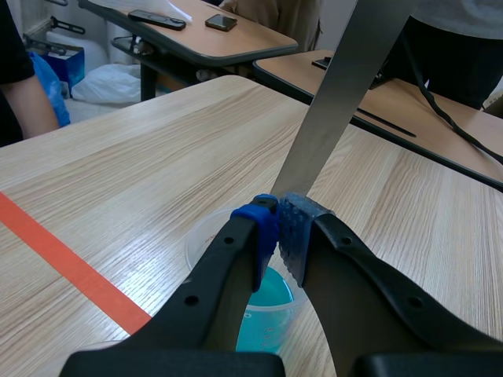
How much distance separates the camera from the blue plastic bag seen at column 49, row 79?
about 1530 mm
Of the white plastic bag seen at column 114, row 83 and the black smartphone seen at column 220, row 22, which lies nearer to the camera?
the black smartphone
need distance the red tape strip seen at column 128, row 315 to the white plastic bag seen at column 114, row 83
about 1977 mm
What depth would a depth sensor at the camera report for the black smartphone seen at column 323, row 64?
about 901 mm
